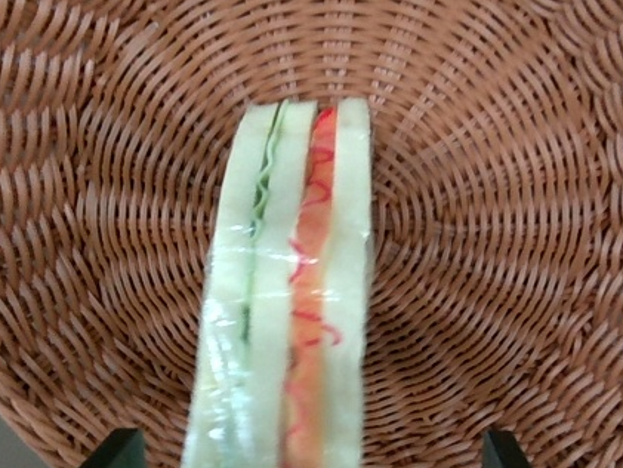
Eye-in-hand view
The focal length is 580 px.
the sandwich located at x=283, y=350 lateral position vs fingertips (m) = 0.010 left
Aim at the sandwich located at x=283, y=350 image vertical direction = up
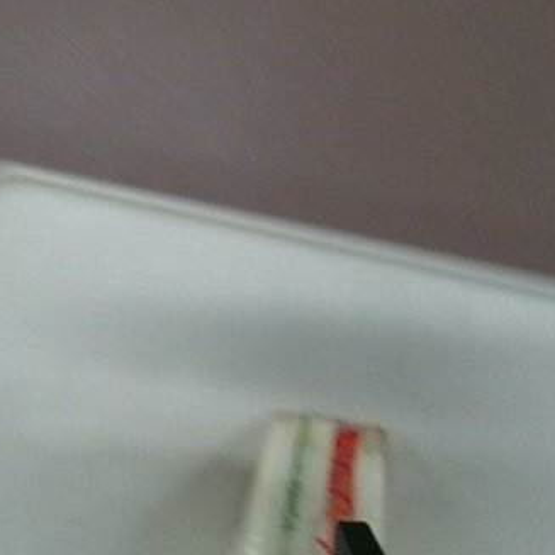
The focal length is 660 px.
the tray located at x=73, y=413 lateral position vs fingertips (m) = 0.043 left
